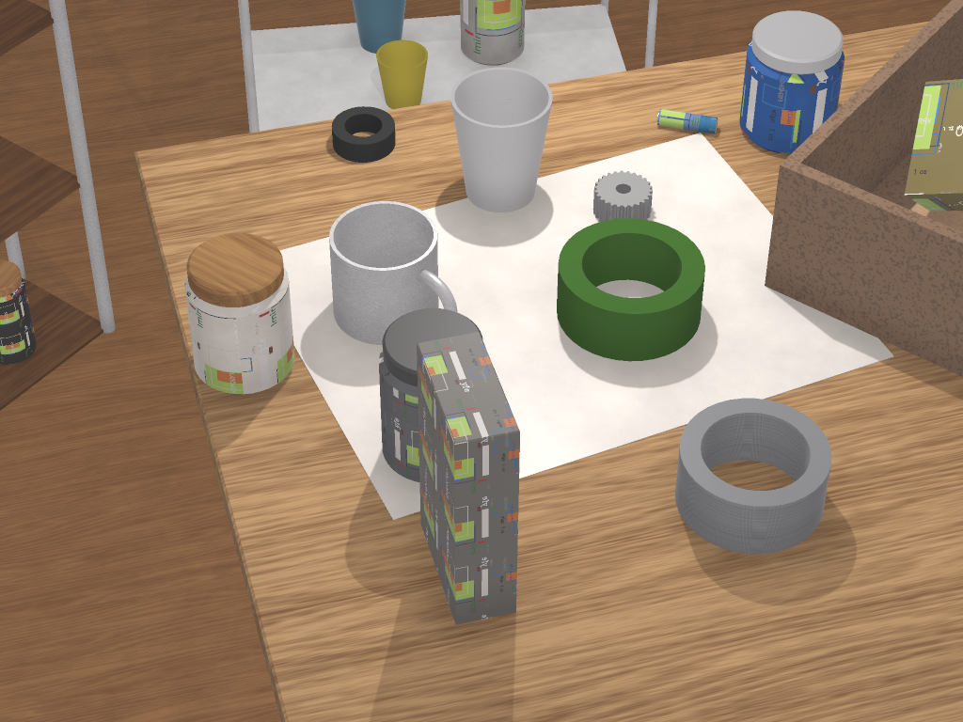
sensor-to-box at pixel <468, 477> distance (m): 1.33
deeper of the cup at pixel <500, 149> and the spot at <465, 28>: spot at <465, 28>
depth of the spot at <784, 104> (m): 1.76
